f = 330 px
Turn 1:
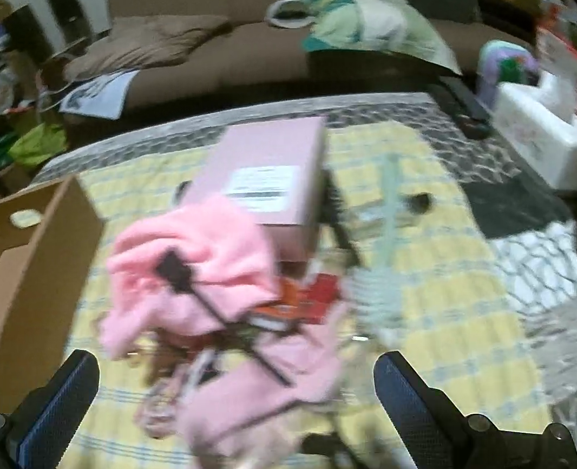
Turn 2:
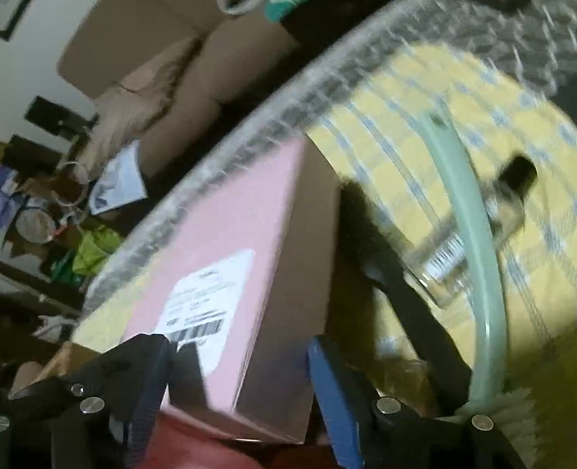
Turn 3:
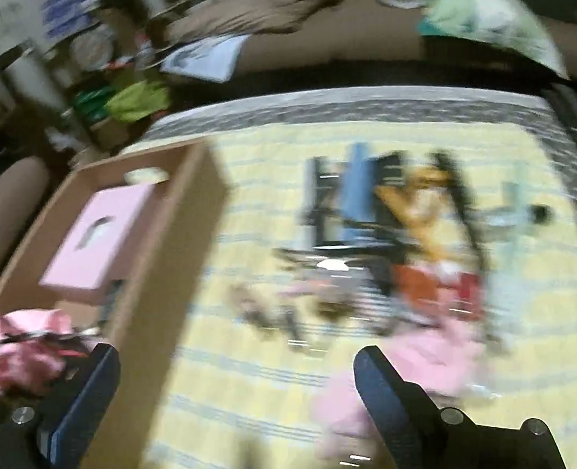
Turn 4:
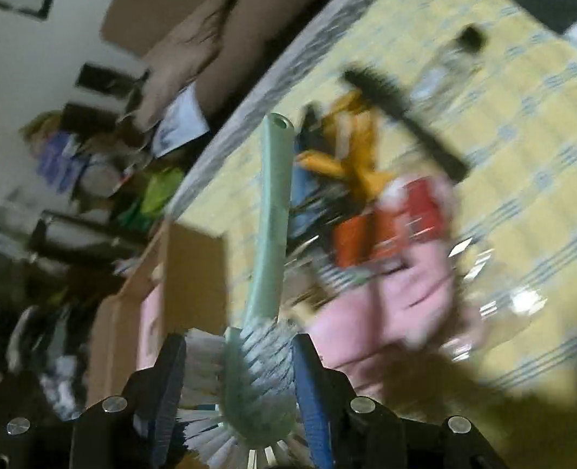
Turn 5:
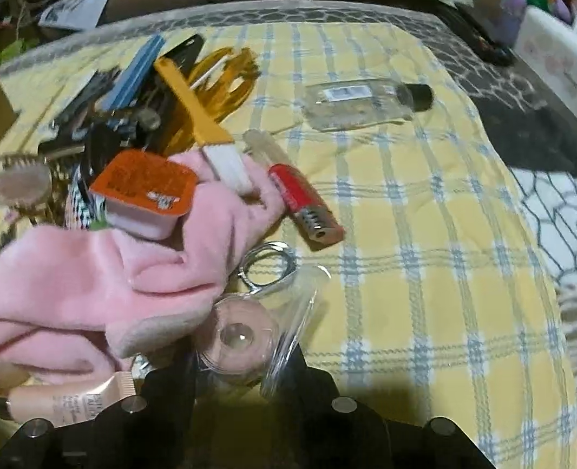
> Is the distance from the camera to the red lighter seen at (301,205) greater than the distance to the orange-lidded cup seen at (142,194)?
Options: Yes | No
Yes
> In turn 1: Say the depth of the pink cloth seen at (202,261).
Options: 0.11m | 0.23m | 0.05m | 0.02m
0.23m
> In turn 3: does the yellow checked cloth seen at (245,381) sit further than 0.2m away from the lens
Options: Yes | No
Yes
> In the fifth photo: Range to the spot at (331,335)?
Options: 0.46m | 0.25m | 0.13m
0.13m
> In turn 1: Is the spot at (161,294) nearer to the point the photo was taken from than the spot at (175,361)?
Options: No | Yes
Yes
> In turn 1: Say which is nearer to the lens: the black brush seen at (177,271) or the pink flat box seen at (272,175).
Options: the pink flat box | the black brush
the black brush
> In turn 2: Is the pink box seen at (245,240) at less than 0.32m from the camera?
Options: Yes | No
Yes
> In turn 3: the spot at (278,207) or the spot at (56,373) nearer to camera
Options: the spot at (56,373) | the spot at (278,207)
the spot at (56,373)
